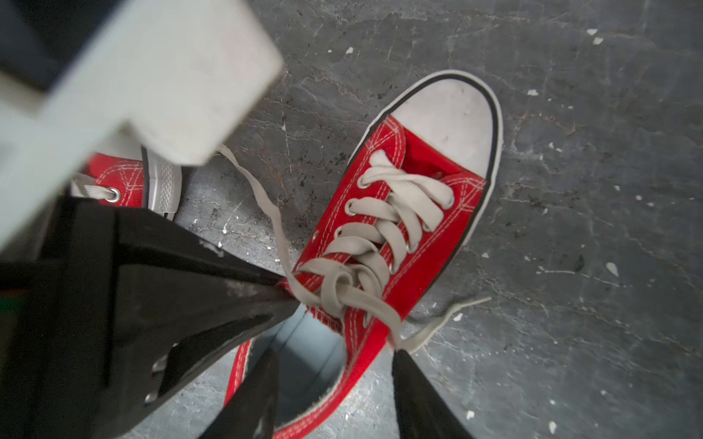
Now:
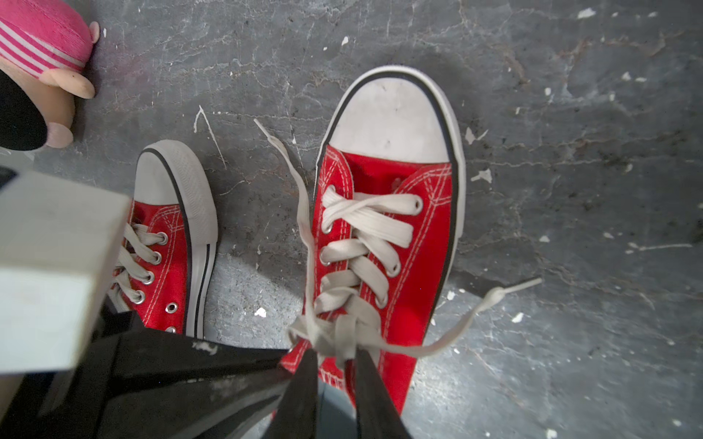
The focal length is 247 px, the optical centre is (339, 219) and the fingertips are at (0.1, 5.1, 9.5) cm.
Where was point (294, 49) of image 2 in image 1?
[298, 41]
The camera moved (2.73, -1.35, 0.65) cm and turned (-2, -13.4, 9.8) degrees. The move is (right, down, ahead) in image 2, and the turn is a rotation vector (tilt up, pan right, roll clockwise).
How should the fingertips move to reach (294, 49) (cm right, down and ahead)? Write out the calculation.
Match in image 1: (298, 41)
Lens distortion: small, but non-square pixels can throw off triangulation
Depth by eye ≈ 20.0 cm
Right of the camera ≈ -3.6 cm
Down from the camera ≈ -12.9 cm
Offset = (right, down, depth) − fingertips = (-3.6, -12.9, 20.0) − (0.1, 5.1, 9.5) = (-3.7, -18.0, 10.5) cm
Between the fingers? no
